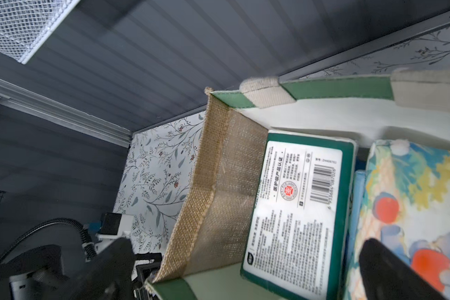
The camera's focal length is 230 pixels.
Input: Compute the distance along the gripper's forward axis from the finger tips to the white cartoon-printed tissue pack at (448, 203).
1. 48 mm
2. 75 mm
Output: 1
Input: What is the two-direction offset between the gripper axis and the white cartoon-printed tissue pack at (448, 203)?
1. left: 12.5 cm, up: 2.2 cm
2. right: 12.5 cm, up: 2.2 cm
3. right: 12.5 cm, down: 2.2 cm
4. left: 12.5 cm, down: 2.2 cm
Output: 3
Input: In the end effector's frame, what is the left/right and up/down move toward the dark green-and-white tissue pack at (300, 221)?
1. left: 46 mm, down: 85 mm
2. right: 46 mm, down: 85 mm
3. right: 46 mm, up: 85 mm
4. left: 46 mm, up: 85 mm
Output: 2
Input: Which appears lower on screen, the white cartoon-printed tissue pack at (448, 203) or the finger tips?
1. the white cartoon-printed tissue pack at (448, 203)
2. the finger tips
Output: 2
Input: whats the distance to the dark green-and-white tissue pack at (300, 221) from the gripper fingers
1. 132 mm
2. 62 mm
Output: 1
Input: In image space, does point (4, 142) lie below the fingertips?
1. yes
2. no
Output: 2
